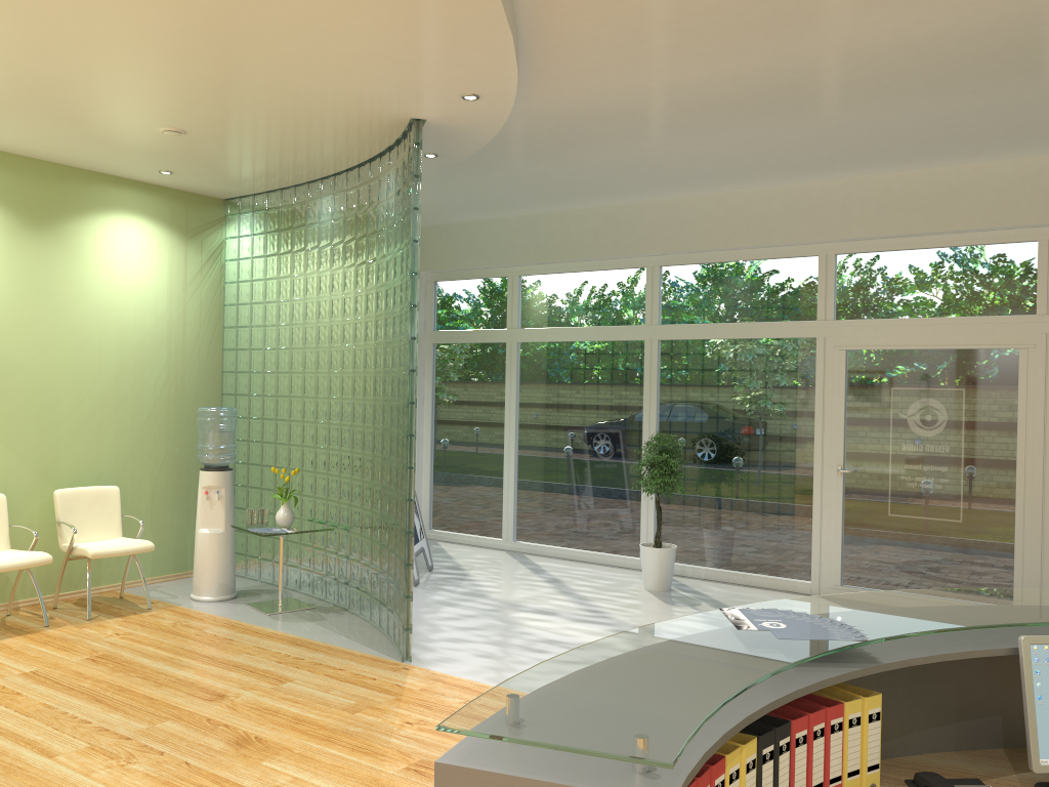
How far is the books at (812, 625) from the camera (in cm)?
220.7
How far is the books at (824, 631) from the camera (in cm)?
215.5
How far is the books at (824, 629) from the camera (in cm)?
217.3
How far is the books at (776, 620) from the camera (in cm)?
225.3
